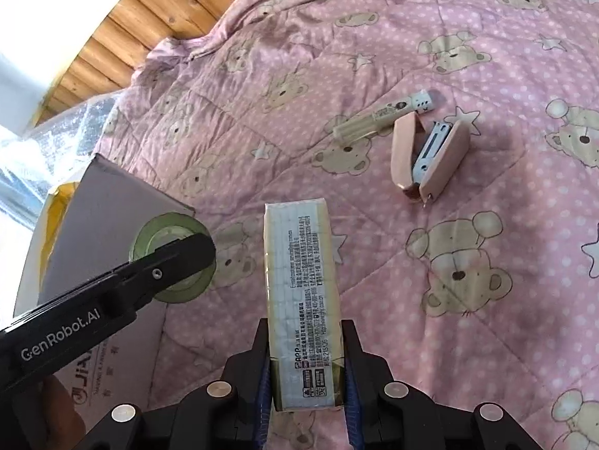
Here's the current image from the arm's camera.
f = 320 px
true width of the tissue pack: 1 inch
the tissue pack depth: 4 inches
